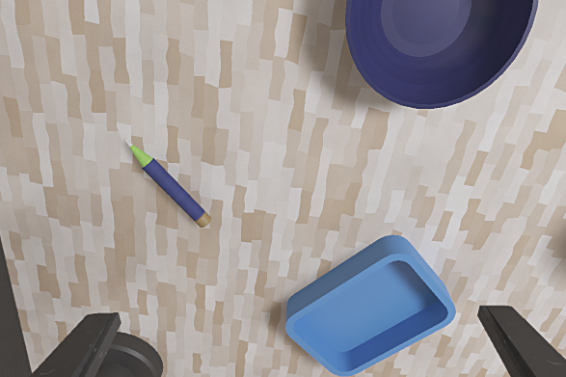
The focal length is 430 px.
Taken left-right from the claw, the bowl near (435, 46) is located 0.09 m right.
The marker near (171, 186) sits 0.24 m from the gripper's fingertips.
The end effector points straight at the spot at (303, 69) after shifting 0.01 m right and 0.03 m up.
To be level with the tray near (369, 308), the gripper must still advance 0.22 m.
